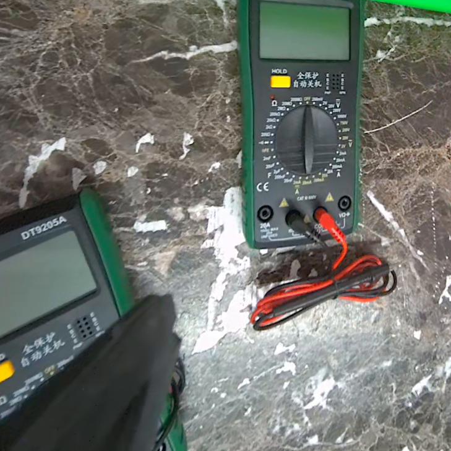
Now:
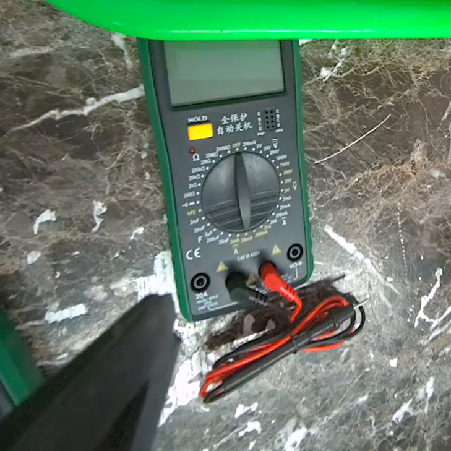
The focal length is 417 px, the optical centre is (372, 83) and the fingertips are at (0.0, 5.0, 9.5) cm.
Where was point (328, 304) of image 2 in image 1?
[366, 262]
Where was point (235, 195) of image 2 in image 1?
[302, 142]
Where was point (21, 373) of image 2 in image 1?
[116, 265]
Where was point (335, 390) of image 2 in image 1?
[363, 349]
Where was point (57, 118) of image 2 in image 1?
[165, 58]
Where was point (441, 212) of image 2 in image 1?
out of view
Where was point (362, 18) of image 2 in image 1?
out of view
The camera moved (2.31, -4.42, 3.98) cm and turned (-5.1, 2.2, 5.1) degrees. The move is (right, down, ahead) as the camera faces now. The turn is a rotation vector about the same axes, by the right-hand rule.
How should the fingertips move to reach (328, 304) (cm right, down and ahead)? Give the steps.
Same point in image 1: (366, 262)
Lens distortion: small
Corrected for the turn = (366, 262) rotated by (5.1, -2.2, -5.1) degrees = (364, 220)
Disparity in y = 220 - 304 = -84 px
Pixels from centre = 220 - 83 = 137 px
Depth = (focal length · move down - pixels from centre · move ahead) / disparity = (417 · (-4.42) - 137 · 3.98) / (-84) = (-1843.14 - 545.26) / (-84) = -2388.4 / (-84) = 28.4 cm
Right of the camera ≈ -3.0 cm
Down from the camera ≈ 14.1 cm
Offset = (right, down, depth) - fingertips = (-3.0, 14.1, 28.4) - (0.0, 5.0, 9.5) = (-3.0, 9.1, 18.9) cm
Is that point where the fingertips would close? no
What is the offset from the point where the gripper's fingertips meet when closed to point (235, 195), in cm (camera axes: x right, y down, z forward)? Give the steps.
Same point in image 1: (302, 142)
Lens distortion: small
Corrected for the turn = (302, 142) rotated by (5.1, -2.2, -5.1) degrees = (290, 111)
Disparity in y = 111 - 195 = -84 px
Pixels from centre = 111 - 83 = 28 px
Depth = (focal length · move down - pixels from centre · move ahead) / disparity = (417 · (-4.42) - 28 · 3.98) / (-84) = (-1843.14 - 111.44) / (-84) = -1954.58 / (-84) = 23.3 cm
Right of the camera ≈ -7.6 cm
Down from the camera ≈ 5.8 cm
Offset = (right, down, depth) - fingertips = (-7.6, 5.8, 23.3) - (0.0, 5.0, 9.5) = (-7.6, 0.8, 13.8) cm
Is that point where the fingertips would close? no
